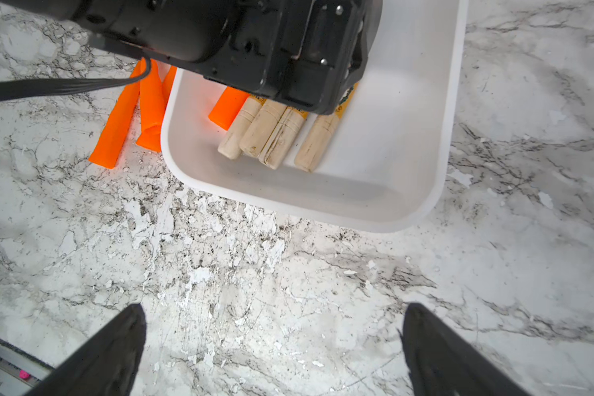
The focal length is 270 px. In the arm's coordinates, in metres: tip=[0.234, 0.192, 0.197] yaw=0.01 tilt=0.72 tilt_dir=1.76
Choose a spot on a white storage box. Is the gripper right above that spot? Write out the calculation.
White storage box: pixel (296, 208)
Where the gripper would land: (296, 266)
Gap right in the image ≈ 0.004 m
Gap up in the image ≈ 0.050 m
Image right, in the arm's axes = (cos(yaw), sin(yaw)) = (cos(0.01), sin(0.01)) = (1.000, 0.010)
Image up, in the arm's axes = (-sin(yaw), cos(yaw)) = (-0.010, 1.000)
Move = gap right * image right + gap up * image up = 0.004 * (1.000, 0.010) + 0.050 * (-0.010, 1.000) = (0.004, 0.050) m
Goal = tip + move = (0.234, 0.192) + (0.004, 0.050) = (0.238, 0.242) m
Distance to move = sqrt(0.004^2 + 0.050^2) = 0.050 m
Lined up (within 0.02 m)? 0.050 >= 0.02, so no
